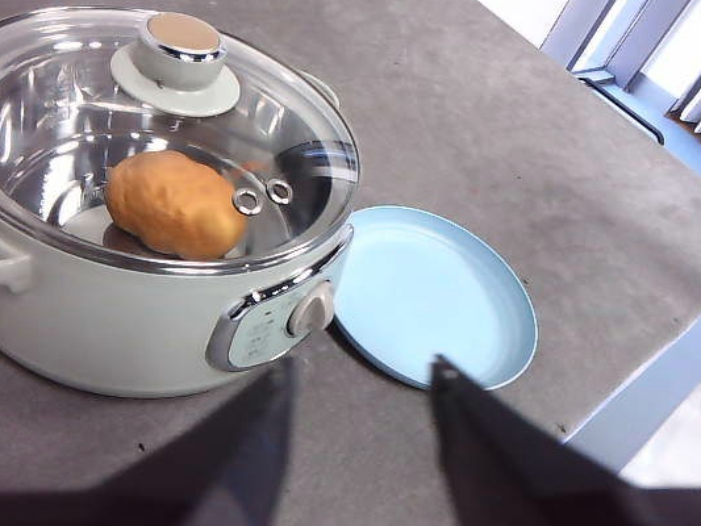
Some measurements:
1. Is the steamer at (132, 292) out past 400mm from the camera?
no
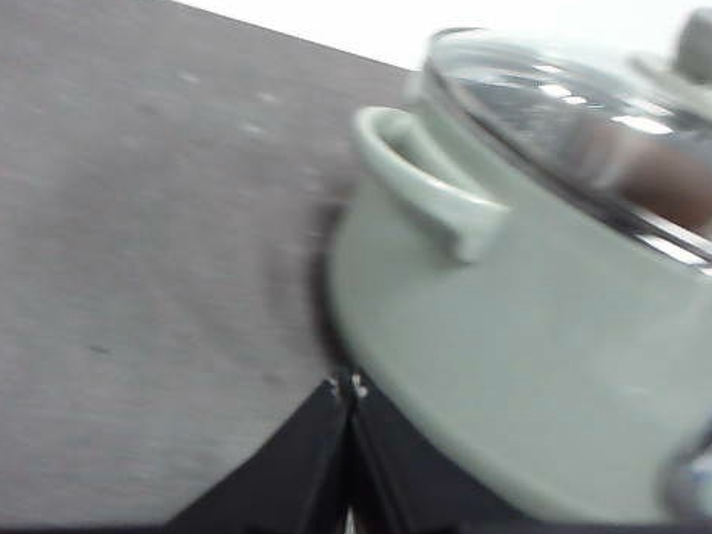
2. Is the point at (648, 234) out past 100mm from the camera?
yes
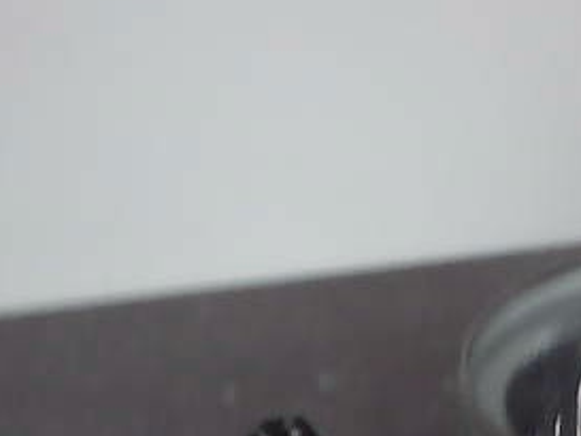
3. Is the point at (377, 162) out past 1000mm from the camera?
no
